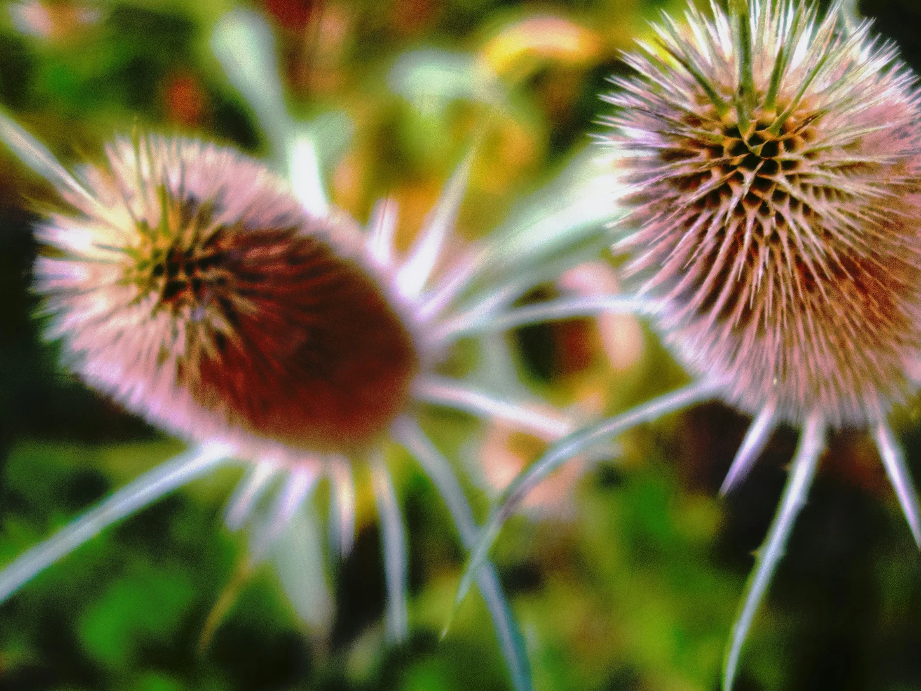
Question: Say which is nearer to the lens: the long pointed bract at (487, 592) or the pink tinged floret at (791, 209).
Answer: pink tinged floret

